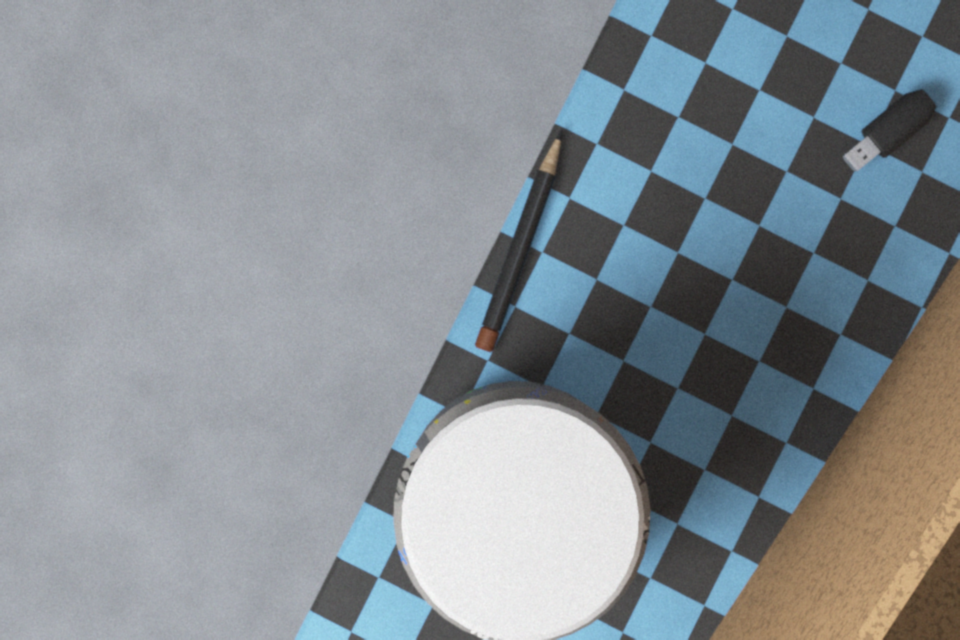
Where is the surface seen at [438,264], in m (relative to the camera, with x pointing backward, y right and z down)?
(-1.595, -0.030, -0.040)

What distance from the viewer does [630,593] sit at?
875 millimetres

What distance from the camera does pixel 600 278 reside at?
87.6 cm

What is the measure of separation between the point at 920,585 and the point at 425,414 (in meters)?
0.207

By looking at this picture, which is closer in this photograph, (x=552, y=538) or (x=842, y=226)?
(x=552, y=538)

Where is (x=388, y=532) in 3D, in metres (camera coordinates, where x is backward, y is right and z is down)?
(-0.875, -0.036, 0.084)

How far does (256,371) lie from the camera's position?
5.231 ft

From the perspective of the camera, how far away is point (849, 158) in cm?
86.7

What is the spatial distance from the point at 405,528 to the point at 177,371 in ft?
2.867

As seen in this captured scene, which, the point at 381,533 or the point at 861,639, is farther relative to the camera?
the point at 381,533

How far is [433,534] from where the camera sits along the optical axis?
0.742 m

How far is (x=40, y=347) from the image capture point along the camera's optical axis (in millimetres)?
1595

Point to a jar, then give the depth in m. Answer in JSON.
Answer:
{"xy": [521, 513], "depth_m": 0.742}

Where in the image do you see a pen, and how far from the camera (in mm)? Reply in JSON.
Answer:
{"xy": [518, 250], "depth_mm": 868}

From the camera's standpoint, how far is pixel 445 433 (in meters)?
0.743

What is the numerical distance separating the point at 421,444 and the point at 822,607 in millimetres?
147

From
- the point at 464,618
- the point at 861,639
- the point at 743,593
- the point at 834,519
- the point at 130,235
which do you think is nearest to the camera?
the point at 861,639

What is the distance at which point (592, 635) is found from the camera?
87.5cm

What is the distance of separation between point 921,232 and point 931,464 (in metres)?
0.196
